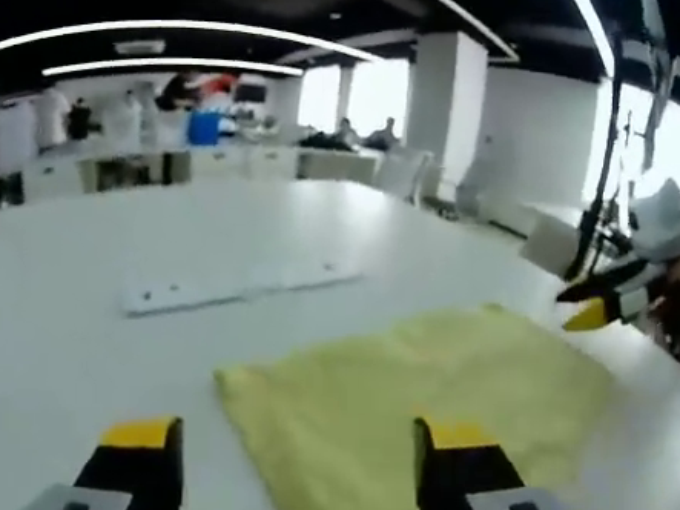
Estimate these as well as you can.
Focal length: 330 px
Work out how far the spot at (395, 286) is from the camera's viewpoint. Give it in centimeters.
It's about 40.9 cm away.
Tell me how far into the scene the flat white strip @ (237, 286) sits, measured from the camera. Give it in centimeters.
34.1 cm or so.
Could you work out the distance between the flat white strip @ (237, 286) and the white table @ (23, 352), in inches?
9.3 in
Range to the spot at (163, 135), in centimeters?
About 184.2 cm.
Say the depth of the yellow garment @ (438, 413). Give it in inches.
Close to 8.4 in.
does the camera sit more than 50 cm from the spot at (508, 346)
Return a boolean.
False
